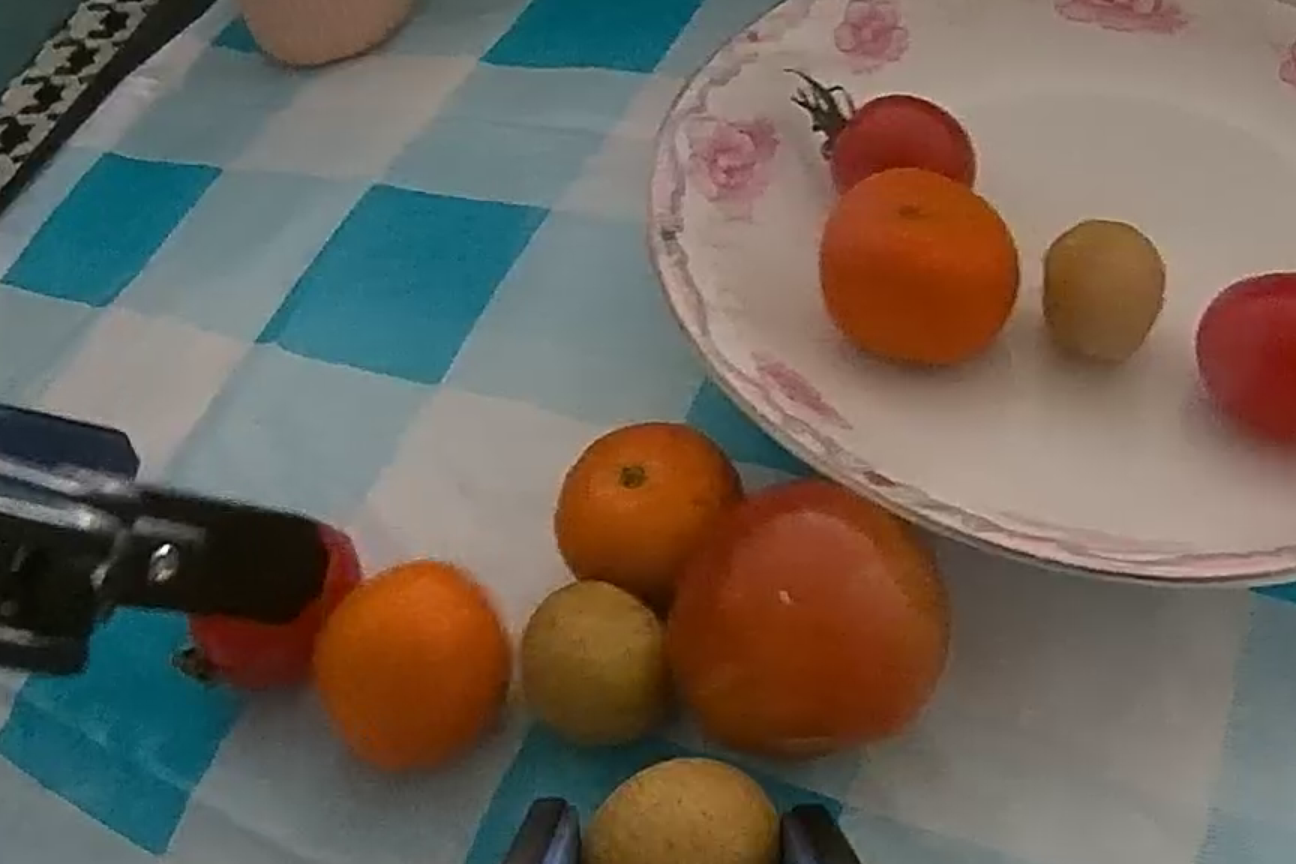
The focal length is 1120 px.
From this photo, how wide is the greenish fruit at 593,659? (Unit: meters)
Around 0.024 m across.
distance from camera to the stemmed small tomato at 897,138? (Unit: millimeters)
Roughly 207 mm.
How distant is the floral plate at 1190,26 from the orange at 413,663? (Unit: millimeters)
Estimated: 229 mm.
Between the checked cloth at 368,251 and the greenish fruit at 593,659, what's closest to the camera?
The greenish fruit is closer.
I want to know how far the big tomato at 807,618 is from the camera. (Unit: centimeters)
Roughly 15.5 cm.
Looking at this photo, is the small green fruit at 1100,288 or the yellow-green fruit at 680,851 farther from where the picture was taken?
The small green fruit is further.
